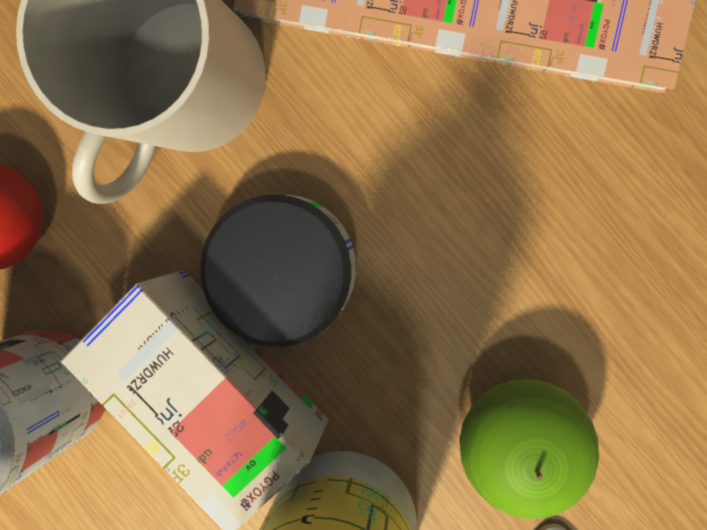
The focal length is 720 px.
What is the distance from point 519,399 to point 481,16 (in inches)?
8.09

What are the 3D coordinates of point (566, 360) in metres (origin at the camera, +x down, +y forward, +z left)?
(0.056, 0.418, -0.124)

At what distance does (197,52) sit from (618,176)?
251 millimetres

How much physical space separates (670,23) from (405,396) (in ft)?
0.826

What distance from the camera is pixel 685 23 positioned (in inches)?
14.97

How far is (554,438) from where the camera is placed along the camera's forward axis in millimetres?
359

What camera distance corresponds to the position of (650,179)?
40.5 cm

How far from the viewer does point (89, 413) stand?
423mm

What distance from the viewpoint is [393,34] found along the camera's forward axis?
15.58 inches

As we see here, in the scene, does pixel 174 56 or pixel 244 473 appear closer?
pixel 244 473

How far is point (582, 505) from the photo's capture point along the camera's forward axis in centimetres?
42.5

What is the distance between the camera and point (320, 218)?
39.1 centimetres

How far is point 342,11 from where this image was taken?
1.304 feet

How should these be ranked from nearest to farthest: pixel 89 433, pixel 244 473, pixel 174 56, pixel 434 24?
pixel 244 473
pixel 434 24
pixel 174 56
pixel 89 433

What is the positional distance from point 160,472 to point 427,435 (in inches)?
6.61

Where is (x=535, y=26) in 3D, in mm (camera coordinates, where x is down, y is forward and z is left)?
(-128, 388, -98)

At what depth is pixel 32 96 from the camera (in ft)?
1.432

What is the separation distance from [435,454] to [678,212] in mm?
197

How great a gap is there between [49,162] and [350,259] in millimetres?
198

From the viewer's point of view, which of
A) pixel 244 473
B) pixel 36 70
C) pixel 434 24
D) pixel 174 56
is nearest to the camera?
pixel 36 70

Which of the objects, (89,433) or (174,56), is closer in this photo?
(174,56)

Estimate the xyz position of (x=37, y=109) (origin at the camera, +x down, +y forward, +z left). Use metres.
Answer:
(-0.094, 0.437, 0.191)

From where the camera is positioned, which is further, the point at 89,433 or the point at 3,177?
the point at 89,433
